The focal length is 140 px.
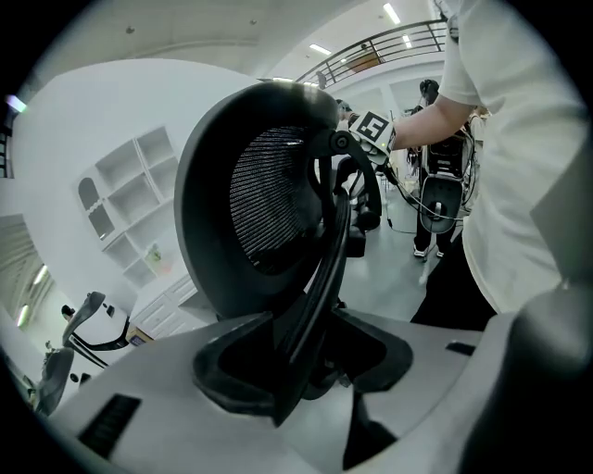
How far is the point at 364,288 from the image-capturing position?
1226 millimetres

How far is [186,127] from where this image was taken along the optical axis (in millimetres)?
910

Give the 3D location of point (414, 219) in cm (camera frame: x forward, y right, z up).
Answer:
(172.5, 172.6, 26.5)

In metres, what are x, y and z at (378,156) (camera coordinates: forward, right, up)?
(0.255, 0.174, 0.176)

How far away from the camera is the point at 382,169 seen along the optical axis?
0.900 ft

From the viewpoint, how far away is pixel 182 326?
0.804 metres

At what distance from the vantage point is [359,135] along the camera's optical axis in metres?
0.241

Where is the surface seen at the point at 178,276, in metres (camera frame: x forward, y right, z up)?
(0.818, -0.876, -0.283)

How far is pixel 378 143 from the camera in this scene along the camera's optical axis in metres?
0.230

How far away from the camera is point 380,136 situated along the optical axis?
22.3cm

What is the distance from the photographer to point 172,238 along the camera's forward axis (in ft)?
3.449

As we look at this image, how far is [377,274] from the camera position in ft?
4.244
